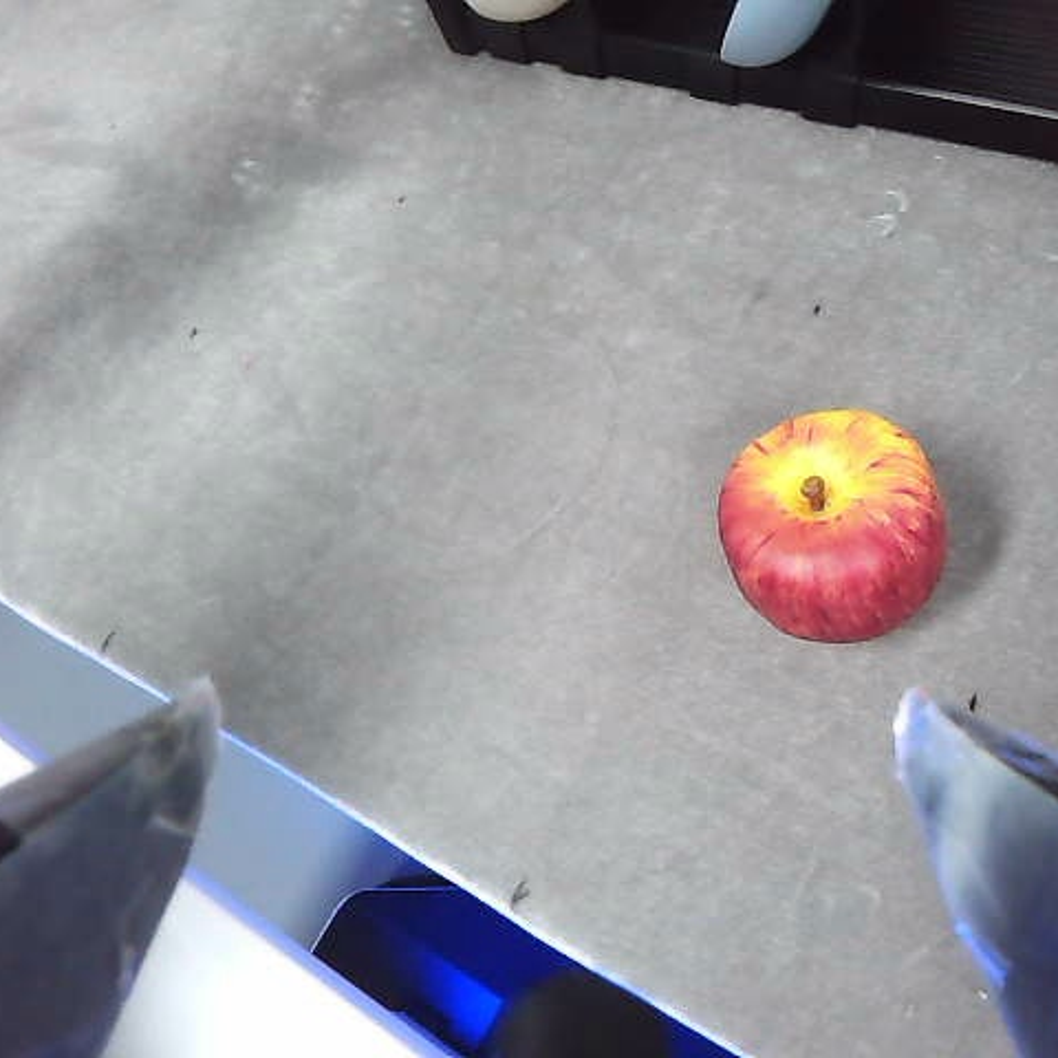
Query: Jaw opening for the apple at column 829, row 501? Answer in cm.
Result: Approximately 6.5 cm.
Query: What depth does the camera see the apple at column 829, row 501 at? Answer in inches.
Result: Estimated at 11.9 in.
